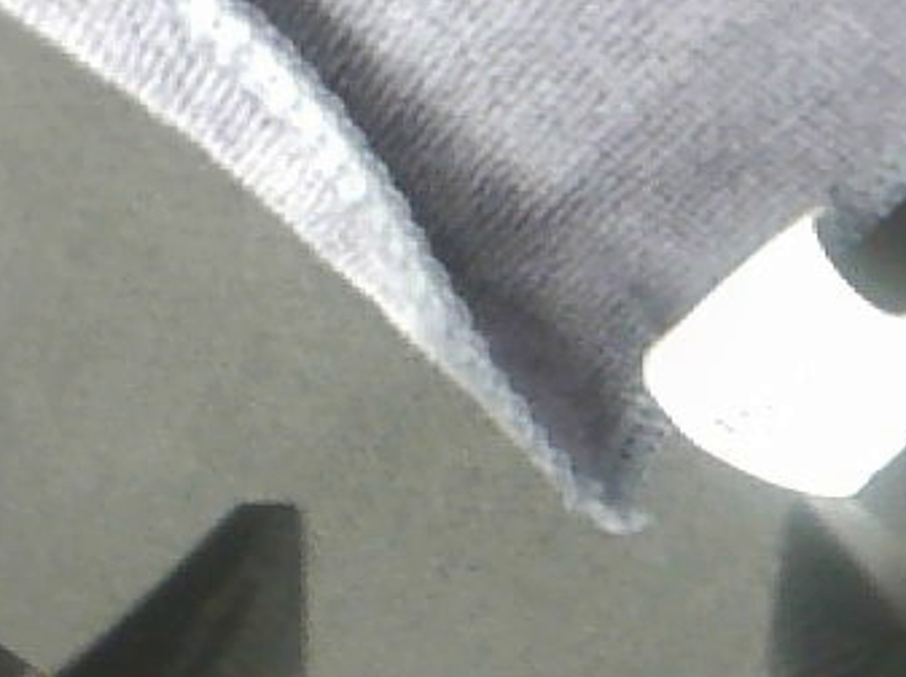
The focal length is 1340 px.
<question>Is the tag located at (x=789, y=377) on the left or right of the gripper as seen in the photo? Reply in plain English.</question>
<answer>Relative to my fingers, the tag located at (x=789, y=377) is on my right.</answer>
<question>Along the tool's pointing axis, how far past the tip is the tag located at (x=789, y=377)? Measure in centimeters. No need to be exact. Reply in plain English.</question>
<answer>The along-axis distance from the fingertips to the tag located at (x=789, y=377) works out to 2 centimeters.</answer>
